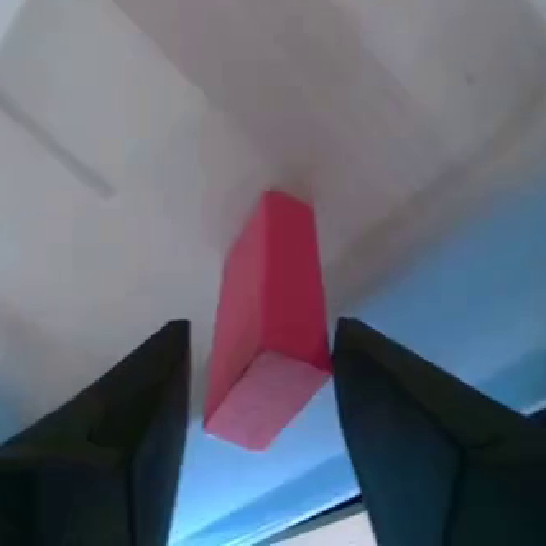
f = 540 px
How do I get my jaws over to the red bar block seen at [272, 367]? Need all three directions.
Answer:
Should be 0.001 meters to the right, 0.002 meters down and 0.005 meters back.
